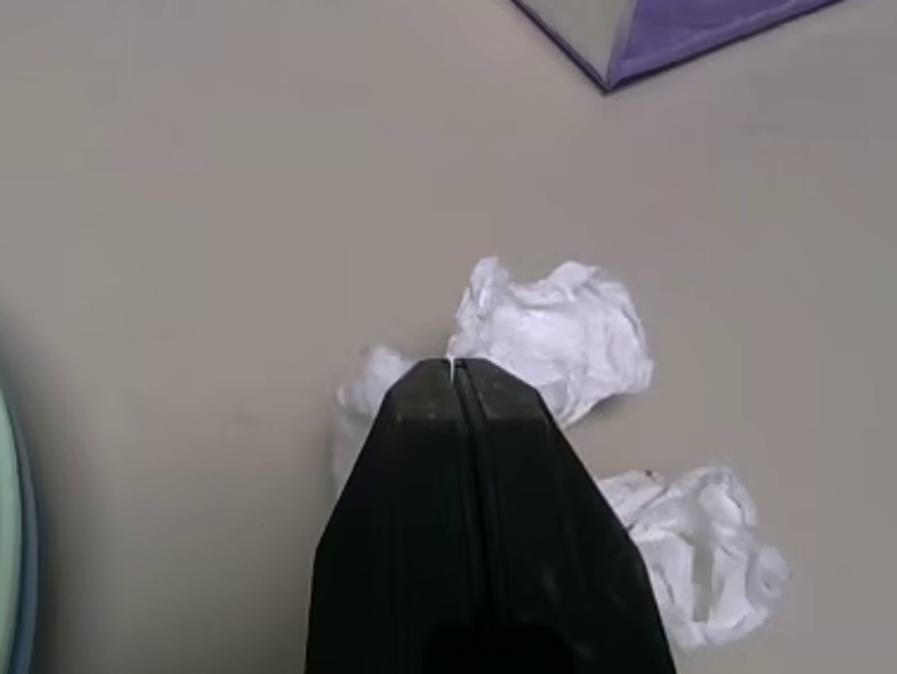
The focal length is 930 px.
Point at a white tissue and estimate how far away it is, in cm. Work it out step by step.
Position in the image: (720, 582)
Edges: (673, 483), (744, 635)
Apparent size = sqrt((744 - 673)**2 + (635 - 483)**2) = 168 px
Physical size ~ 2.0 cm
Distance from the camera = focal length * physical size / apparent size = 930 * 2.0 / 168 = 11.1 cm
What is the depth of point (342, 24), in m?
0.260
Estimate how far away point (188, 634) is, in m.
0.162
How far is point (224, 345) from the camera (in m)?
0.199
